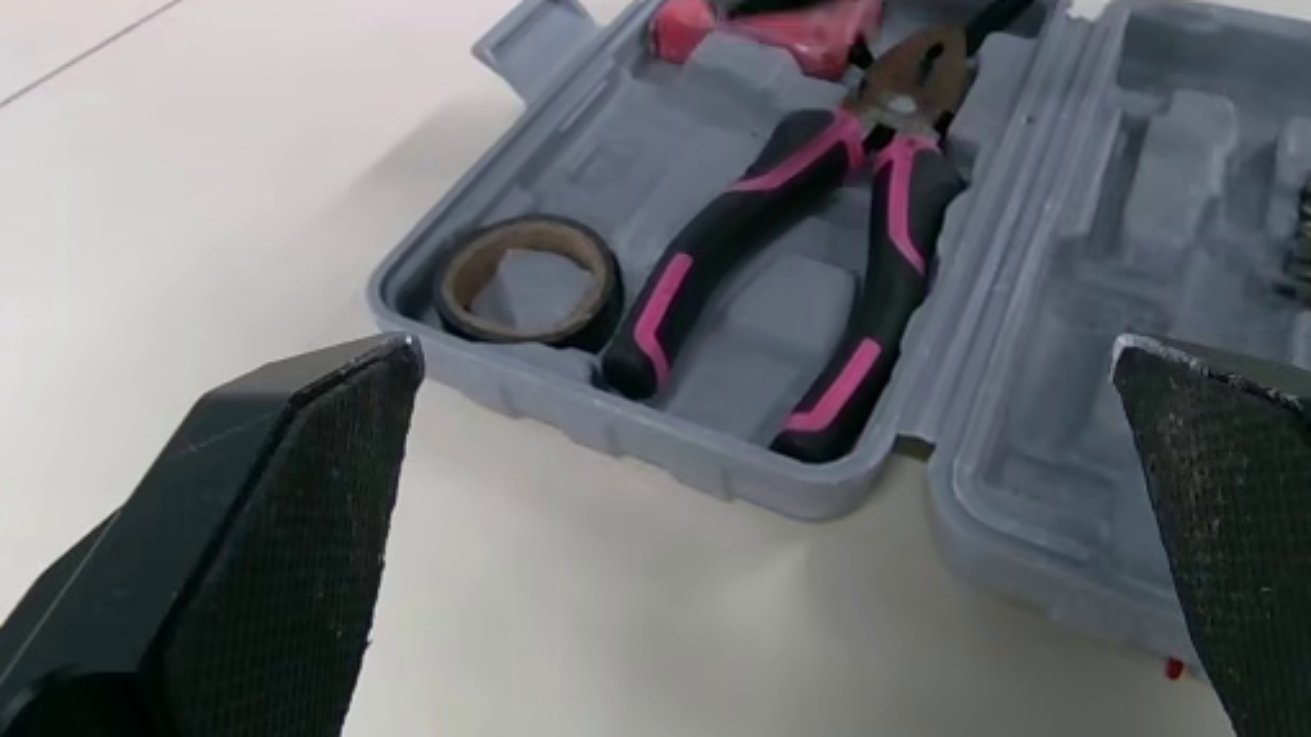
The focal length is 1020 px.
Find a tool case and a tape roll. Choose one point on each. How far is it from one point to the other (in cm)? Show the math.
Tool case: pixel (1134, 147), depth ≈ 26.2 cm
Tape roll: pixel (466, 276), depth ≈ 24.0 cm
Offset across the image ≈ 17.2 cm
Depth offset = 26.2 - 24.0 = 2.2 cm
Total distance = sqrt(offset across the image^2 + depth offset^2) = sqrt(17.2^2 + 2.2^2) = 17.3 cm
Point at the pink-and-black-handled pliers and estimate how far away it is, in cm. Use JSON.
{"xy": [900, 109], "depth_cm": 27.3}
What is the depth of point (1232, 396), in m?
0.082
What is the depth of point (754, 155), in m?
0.270
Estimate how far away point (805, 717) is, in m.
0.173
